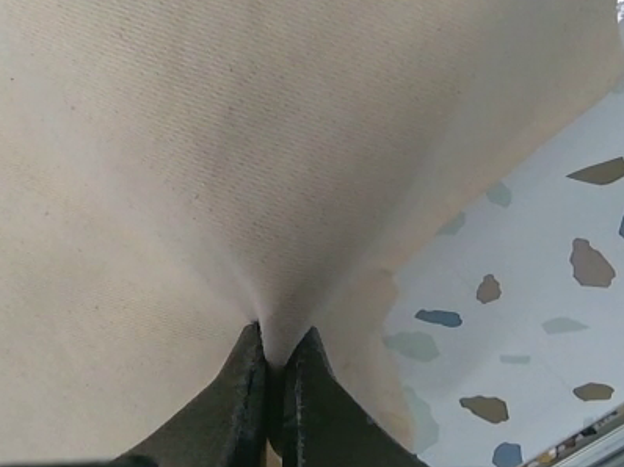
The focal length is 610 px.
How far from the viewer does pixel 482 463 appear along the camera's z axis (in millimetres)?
240

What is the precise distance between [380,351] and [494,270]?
5.1 cm

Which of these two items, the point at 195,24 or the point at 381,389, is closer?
the point at 195,24

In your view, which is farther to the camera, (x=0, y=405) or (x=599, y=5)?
(x=0, y=405)

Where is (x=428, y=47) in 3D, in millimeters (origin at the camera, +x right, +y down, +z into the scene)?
(32, -51, 165)

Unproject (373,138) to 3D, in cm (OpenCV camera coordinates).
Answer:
(1.8, -2.7, 17.5)

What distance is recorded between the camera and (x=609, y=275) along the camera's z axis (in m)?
0.203

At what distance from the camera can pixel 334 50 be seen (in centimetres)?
16.5

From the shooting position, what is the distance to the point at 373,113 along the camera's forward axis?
6.75 inches

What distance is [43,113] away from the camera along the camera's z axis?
0.176 meters

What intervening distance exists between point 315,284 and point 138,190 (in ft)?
0.198

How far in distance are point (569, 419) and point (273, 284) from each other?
0.131 m

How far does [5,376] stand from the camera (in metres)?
0.211

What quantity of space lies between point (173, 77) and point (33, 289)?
0.086m

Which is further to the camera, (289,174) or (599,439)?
(599,439)

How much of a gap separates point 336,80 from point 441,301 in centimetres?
8.9

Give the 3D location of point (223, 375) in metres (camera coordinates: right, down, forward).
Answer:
(-0.016, 0.025, 0.109)

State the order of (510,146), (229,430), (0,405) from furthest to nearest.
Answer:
(0,405), (510,146), (229,430)

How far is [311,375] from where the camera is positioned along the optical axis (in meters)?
0.107

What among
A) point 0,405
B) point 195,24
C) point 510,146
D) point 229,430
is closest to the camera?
point 229,430

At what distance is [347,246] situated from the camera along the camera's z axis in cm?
19.2

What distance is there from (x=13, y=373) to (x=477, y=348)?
0.163 meters

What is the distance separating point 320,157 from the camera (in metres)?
0.175
